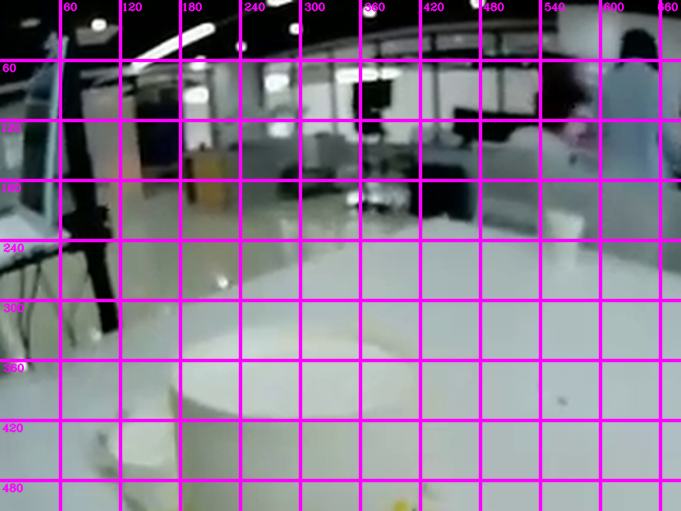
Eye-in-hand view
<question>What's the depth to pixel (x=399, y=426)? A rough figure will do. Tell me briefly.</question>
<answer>79mm from the camera.</answer>
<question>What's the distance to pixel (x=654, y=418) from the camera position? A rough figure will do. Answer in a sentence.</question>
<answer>That's 350mm.</answer>
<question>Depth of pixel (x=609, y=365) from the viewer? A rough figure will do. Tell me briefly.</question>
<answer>About 453mm.</answer>
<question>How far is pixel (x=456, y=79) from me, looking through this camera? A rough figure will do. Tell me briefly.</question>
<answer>Close to 5855mm.</answer>
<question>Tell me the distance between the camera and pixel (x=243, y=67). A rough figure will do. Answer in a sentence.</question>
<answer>I'd estimate 6078mm.</answer>
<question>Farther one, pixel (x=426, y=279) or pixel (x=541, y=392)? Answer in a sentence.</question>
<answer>I'd go with pixel (x=426, y=279).</answer>
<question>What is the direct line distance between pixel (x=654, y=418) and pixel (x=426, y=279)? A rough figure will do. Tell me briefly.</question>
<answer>Close to 424mm.</answer>
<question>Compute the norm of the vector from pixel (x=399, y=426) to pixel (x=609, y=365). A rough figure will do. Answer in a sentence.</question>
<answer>It's about 492mm.</answer>
